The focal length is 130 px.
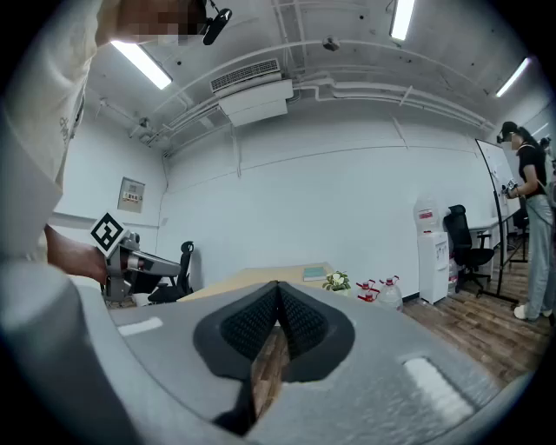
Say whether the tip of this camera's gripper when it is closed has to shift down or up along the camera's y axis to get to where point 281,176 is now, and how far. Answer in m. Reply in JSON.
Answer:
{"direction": "up", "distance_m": 0.598}

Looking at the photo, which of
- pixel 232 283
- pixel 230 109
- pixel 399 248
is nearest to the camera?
pixel 232 283

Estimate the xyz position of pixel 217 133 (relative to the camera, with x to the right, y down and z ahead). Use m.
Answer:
(-1.066, -1.524, 1.984)

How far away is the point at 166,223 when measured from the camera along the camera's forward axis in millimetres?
2047

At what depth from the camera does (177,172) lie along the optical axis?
7.073 feet

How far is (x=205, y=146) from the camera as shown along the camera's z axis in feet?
6.76

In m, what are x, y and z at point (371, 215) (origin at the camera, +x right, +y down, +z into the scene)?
(1.101, -0.035, 1.356)

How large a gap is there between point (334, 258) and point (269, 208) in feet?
3.19

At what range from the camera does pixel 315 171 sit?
5.143 ft

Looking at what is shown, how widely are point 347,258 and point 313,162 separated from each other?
1250 millimetres

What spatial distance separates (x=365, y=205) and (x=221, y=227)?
1.89m

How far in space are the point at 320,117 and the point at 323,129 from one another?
0.798 ft

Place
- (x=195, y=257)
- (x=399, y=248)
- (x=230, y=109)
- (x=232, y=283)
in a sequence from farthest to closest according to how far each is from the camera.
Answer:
(x=195, y=257)
(x=230, y=109)
(x=399, y=248)
(x=232, y=283)

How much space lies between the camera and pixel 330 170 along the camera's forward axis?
1.53 m

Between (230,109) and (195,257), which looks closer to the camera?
(230,109)

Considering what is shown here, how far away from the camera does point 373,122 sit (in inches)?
57.55

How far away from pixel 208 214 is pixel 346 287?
1.93 m

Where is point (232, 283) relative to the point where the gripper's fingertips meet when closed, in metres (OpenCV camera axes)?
(-0.356, 0.469, 0.860)

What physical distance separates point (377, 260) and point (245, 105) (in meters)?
2.50

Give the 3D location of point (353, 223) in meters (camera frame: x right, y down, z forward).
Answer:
(0.870, 0.056, 1.394)

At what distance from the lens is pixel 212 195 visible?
1.87 m

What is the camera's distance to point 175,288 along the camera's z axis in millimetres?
1340

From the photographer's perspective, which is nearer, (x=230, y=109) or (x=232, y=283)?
(x=232, y=283)

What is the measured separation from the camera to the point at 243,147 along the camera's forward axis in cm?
186.5

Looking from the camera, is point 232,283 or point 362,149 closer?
point 232,283

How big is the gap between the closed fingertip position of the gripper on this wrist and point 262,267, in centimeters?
156.2

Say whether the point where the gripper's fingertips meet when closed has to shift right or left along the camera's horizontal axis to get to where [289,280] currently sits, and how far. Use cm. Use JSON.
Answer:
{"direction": "right", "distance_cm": 9.9}
